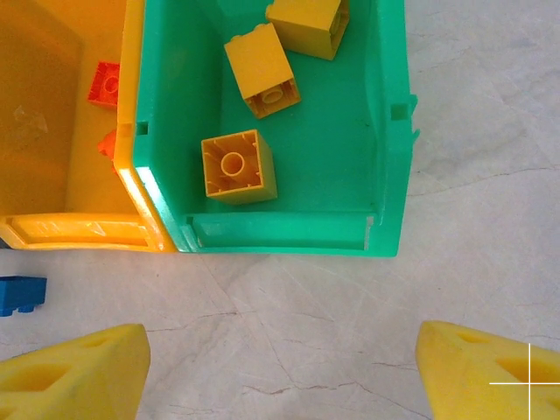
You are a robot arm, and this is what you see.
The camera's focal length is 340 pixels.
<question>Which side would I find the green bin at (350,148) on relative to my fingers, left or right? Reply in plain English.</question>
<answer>Right, I think.</answer>
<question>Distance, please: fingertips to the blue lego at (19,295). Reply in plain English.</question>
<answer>23.3 centimeters in a straight line.</answer>
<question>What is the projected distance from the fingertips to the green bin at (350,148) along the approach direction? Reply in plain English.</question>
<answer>The green bin at (350,148): 13.9 centimeters.</answer>
